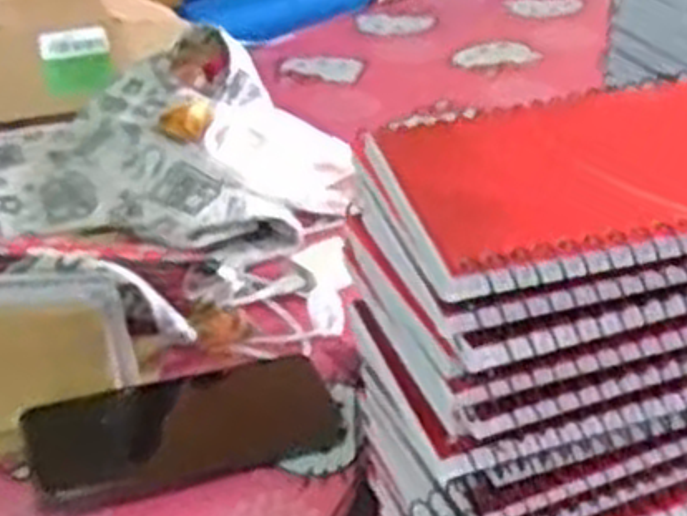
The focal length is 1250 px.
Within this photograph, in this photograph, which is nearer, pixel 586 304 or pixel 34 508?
pixel 586 304

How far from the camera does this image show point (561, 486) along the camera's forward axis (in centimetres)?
34.3

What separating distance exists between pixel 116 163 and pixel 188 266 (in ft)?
0.538

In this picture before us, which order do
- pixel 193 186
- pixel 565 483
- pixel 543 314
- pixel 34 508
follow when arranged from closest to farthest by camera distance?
pixel 543 314
pixel 565 483
pixel 34 508
pixel 193 186

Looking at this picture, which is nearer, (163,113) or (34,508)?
(34,508)

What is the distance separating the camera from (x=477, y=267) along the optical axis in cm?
29.7

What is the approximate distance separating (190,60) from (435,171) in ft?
1.988

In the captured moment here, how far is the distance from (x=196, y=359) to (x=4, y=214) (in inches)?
7.19

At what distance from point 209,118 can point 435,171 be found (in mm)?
535

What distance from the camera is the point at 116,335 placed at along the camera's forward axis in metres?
0.697

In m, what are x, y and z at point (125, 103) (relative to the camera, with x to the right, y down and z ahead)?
(-0.152, -0.108, 0.894)

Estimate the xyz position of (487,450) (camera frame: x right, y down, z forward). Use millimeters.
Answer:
(38, 51, 326)

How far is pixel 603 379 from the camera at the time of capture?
0.324 meters

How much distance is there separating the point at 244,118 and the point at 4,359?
0.255 m

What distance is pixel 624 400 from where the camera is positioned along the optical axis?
1.084 ft

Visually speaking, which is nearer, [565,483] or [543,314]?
[543,314]

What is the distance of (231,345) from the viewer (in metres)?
0.745

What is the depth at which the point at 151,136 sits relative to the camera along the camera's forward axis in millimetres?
862

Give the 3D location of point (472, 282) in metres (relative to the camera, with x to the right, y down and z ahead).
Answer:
(0.031, 0.006, 0.296)

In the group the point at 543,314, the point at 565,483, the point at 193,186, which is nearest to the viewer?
the point at 543,314

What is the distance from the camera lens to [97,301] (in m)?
0.681

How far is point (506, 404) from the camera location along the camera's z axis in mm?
318

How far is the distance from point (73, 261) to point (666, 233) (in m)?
0.439
